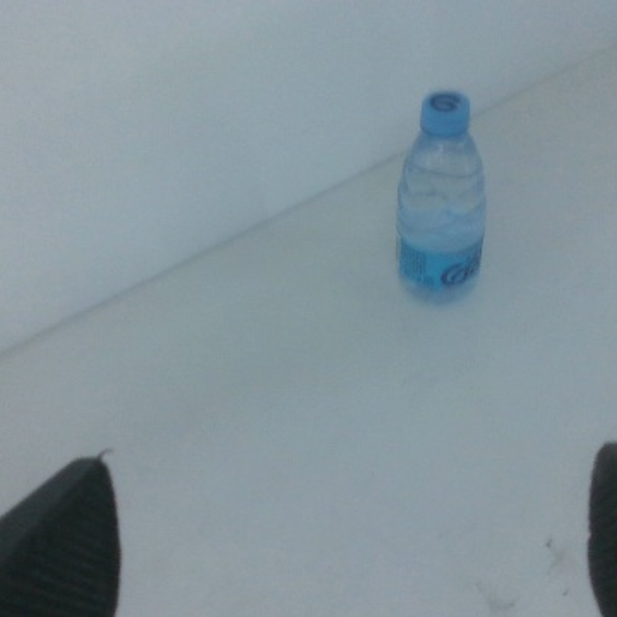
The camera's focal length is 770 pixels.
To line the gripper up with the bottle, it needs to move 7.7 cm to the right.
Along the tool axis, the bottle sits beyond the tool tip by 42.1 cm.
